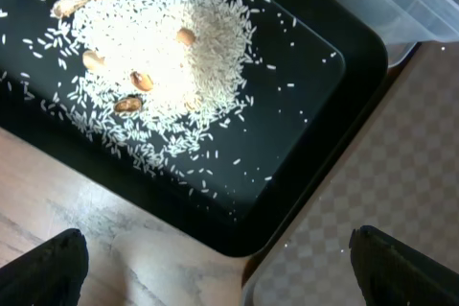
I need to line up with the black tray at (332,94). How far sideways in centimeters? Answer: In the left-right direction, the black tray at (332,94) is displaced from the claw by 9.4 centimeters right.
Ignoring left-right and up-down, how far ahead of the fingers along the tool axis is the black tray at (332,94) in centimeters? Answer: Moving straight along its axis, the tool tip reaches the level of the black tray at (332,94) after 16.7 centimeters.
